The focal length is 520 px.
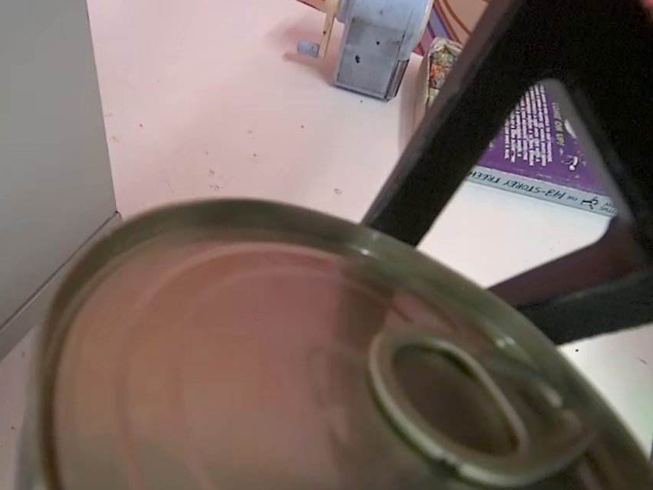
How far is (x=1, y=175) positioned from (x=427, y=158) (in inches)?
8.46

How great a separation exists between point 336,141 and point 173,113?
140 mm

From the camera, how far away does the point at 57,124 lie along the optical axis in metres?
0.247

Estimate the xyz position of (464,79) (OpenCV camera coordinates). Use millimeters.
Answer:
(21, -24, 90)

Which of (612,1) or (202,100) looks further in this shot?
(202,100)

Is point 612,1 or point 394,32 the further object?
point 394,32

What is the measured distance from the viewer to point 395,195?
9.4cm

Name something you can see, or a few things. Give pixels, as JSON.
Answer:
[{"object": "dark navy can", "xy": [335, 484]}]

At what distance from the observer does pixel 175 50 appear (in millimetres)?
487

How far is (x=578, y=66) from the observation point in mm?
90

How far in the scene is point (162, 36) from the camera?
495 mm

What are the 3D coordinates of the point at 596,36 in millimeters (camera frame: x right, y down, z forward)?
(39, -29, 89)

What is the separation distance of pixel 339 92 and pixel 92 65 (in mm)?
278

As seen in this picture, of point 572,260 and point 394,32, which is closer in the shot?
point 572,260

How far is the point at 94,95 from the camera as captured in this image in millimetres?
265

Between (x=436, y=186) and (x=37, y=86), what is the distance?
0.207m

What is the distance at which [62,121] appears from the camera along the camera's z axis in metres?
0.250

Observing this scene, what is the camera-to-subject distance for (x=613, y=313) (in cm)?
10.3
